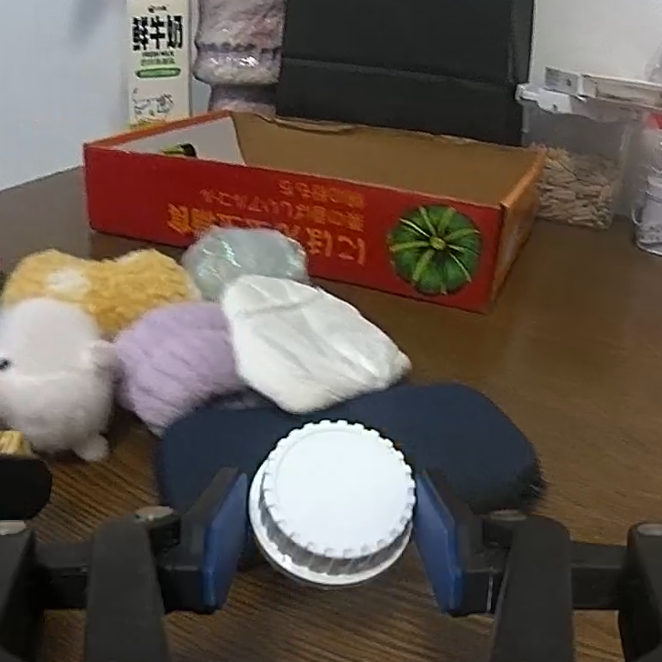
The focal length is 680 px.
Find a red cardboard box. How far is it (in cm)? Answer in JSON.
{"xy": [407, 214], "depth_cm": 40.7}
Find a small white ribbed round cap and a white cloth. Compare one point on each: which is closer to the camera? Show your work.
Small white ribbed round cap: at (331, 501), depth ≈ 13.9 cm
White cloth: at (306, 349), depth ≈ 27.3 cm
Compare the depths: 13.9 < 27.3
Answer: small white ribbed round cap
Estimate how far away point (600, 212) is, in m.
0.605
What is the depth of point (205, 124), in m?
0.638
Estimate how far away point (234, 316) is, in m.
0.266
